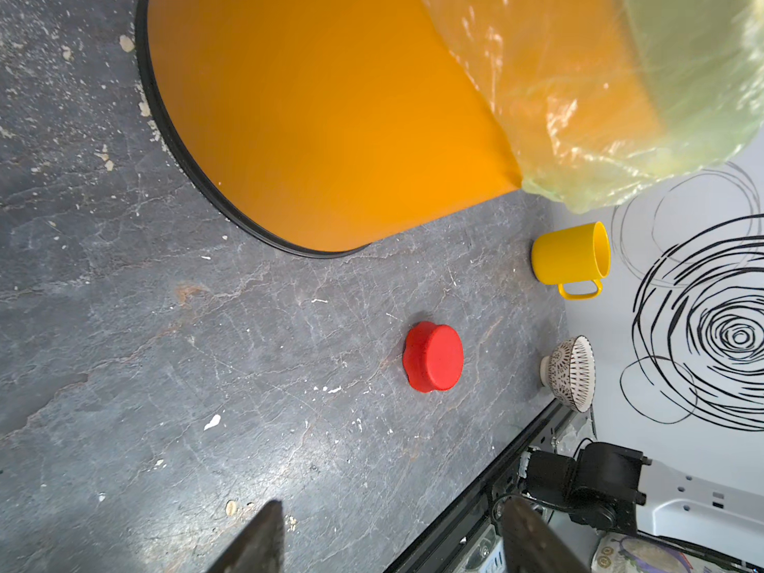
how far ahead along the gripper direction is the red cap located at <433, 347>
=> Approx. 23.6 centimeters.
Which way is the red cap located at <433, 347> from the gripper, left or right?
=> Right, that's it.
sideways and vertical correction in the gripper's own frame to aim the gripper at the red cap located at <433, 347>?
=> The gripper should go 4.0 centimeters right and 9.8 centimeters down.
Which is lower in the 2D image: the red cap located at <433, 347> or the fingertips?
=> The fingertips are lower in the 2D image.
